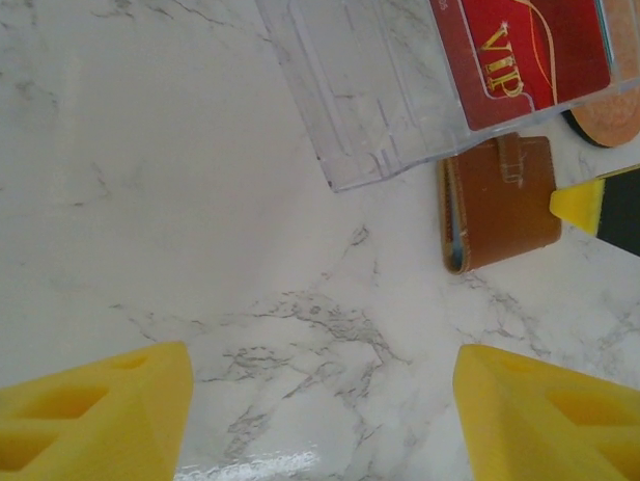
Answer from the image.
farther from viewpoint the surface at <332, 443> vs the red VIP card seen at <518, 53> ... surface at <332, 443>
the surface at <450, 229> vs the surface at <470, 367> farther ... surface at <450, 229>
the card holder seen at <502, 204> distance from viewpoint (centimeters) ... 24.7
estimated depth of the surface at <493, 393> (centimeters) ... 7.6
measured depth of the surface at <391, 132> (centimeters) ... 22.1
sensor-to-surface at <416, 306> distance (centimeters) ... 22.9
depth of the surface at <567, 305> (centimeters) ... 32.4
